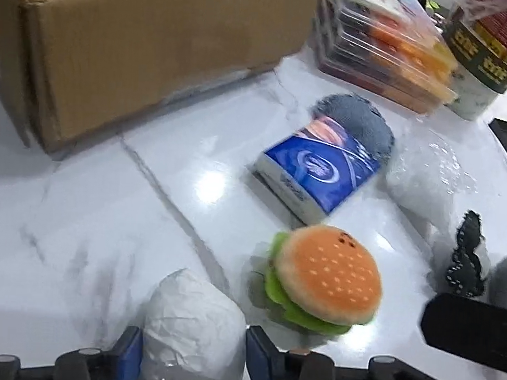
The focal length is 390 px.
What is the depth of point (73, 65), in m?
0.154
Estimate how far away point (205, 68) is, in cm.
21.4
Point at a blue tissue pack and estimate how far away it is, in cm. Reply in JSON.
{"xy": [317, 166], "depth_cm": 21.2}
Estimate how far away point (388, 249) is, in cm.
22.7
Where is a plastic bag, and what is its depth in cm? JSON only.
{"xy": [423, 178], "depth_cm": 23.2}
